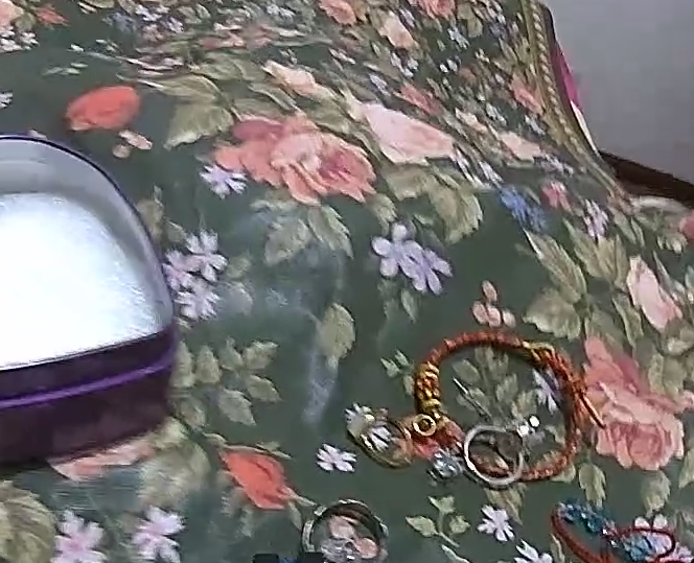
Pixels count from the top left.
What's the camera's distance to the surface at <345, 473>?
16.7 centimeters
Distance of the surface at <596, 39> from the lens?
163.6 centimeters
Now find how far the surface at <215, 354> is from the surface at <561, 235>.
15.8 centimeters
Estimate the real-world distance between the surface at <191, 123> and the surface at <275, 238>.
6.1 centimeters
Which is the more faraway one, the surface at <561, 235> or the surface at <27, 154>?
The surface at <561, 235>
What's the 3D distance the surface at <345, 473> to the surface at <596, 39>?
179.6 centimeters
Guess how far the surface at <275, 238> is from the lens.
20.4 centimeters
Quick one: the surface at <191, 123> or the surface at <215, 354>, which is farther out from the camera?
The surface at <191, 123>
